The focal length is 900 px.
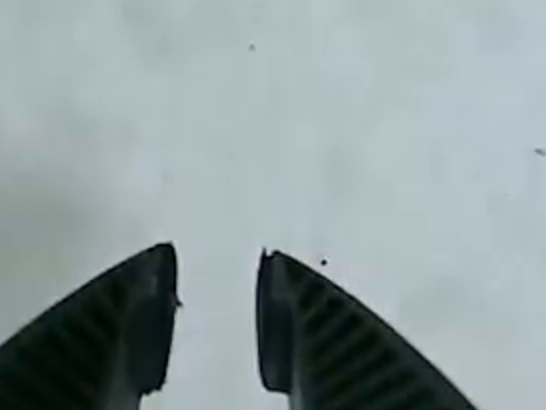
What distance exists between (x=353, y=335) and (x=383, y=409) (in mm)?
15

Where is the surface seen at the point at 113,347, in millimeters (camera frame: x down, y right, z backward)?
(18, -20, -115)

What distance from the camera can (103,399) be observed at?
0.351 ft

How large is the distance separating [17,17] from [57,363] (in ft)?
0.352

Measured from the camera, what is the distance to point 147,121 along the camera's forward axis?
0.198 m

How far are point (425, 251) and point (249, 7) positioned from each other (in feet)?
0.226

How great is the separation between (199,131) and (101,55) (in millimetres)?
27

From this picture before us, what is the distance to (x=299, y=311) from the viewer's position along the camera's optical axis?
0.402 feet

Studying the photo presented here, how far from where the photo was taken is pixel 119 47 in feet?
0.651

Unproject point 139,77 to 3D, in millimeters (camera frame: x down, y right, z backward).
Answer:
(-28, -30, -199)

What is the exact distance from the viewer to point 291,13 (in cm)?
20.7

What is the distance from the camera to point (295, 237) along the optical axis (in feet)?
0.663

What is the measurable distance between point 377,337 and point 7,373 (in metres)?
0.046

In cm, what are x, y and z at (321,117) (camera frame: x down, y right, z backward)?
(-2.0, 1.1, -20.6)

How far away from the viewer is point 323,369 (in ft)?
0.364

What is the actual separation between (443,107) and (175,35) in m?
0.065

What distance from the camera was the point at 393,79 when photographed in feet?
0.690

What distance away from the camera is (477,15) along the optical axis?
21.6 centimetres
